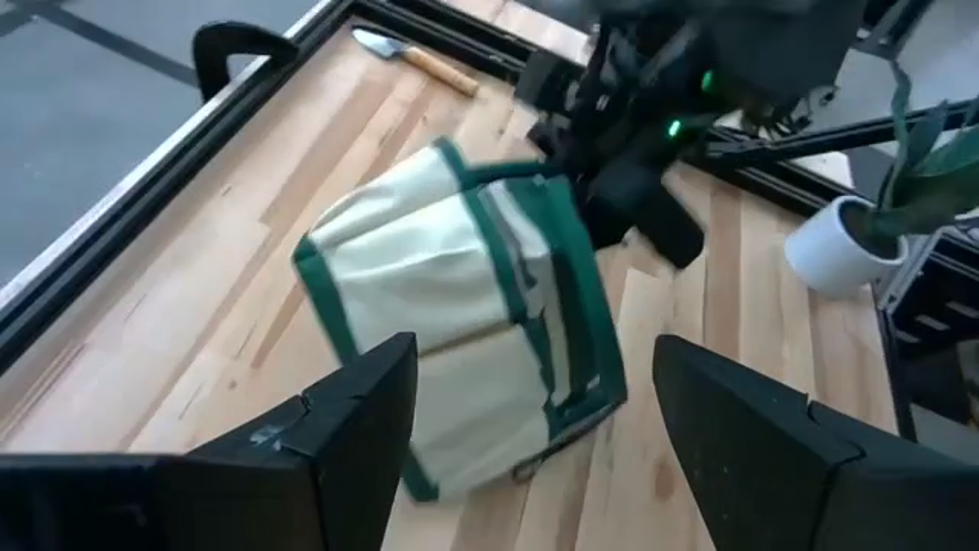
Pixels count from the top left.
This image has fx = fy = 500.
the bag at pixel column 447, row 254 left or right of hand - left
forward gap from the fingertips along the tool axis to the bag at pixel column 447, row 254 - 13.0 centimetres
